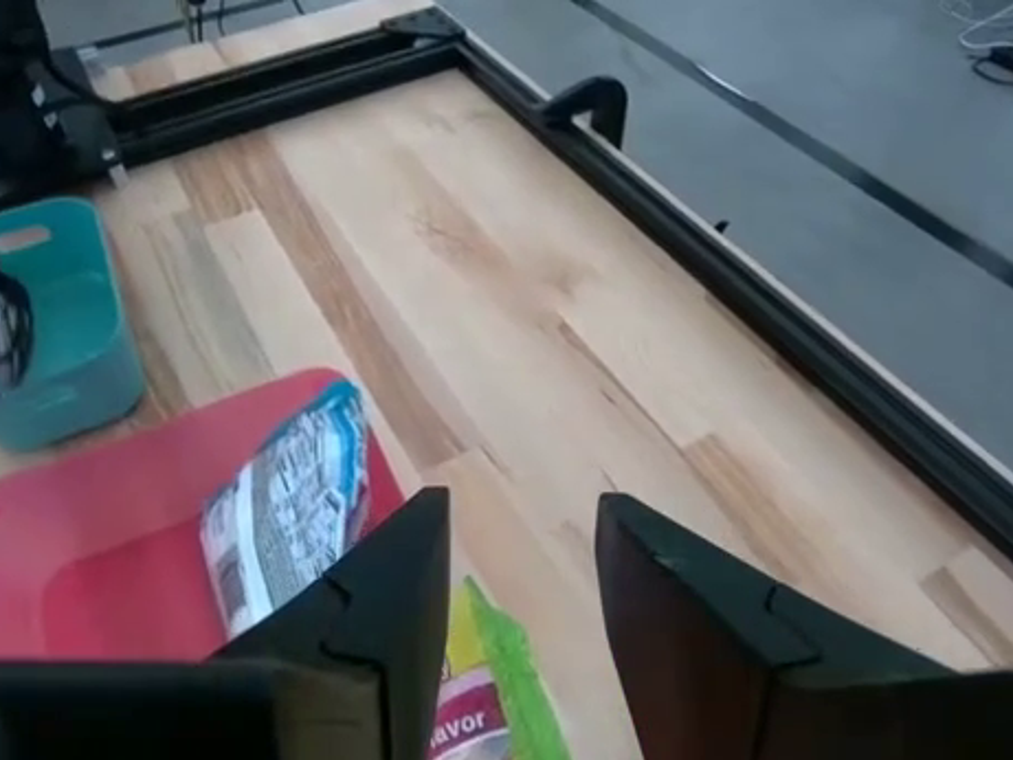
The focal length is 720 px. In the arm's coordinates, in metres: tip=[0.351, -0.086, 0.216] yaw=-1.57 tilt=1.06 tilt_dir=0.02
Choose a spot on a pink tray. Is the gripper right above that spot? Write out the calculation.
Pink tray: at (71, 563)
Where the gripper would land: (511, 749)
Error right in the picture ≈ -0.215 m
Error up in the picture ≈ 0.111 m
Picture right, in the arm's axes = (cos(yaw), sin(yaw)) = (cos(-1.57), sin(-1.57)) = (0.001, -1.000)
Picture up, in the arm's axes = (-sin(yaw), cos(yaw)) = (1.000, 0.001)
Move = error right × picture right + error up × picture up = -0.215 × (0.001, -1.000) + 0.111 × (1.000, 0.001) = (0.111, 0.215) m
Goal = tip + move = (0.351, -0.086) + (0.111, 0.215) = (0.462, 0.129) m
Distance to move = √(0.111² + 0.215²) = 0.242 m
Lined up (within 0.02 m)? 0.242 ≥ 0.02, so no
